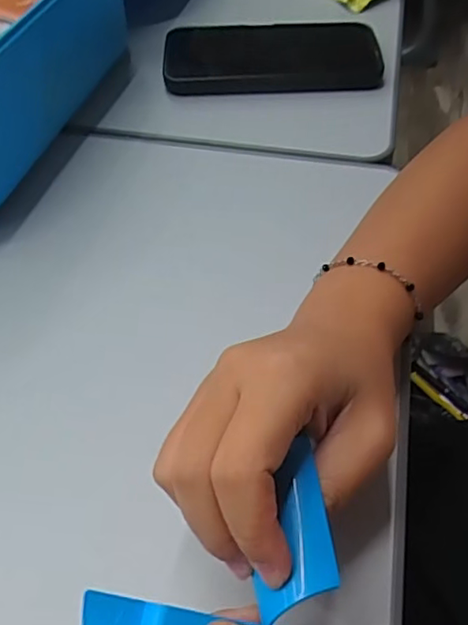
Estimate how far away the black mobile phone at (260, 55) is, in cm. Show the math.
Edge pixels: (162, 62), (382, 55)
Physical size parallel to the image plane ≈ 18.4 cm
Apparent size = √((382 - 162)² + (62 - 55)²) = 220 px
Focal length ≈ 580 px
Depth = focal length · physical size / apparent size = 580 · 18.4 / 220 = 48.5 cm
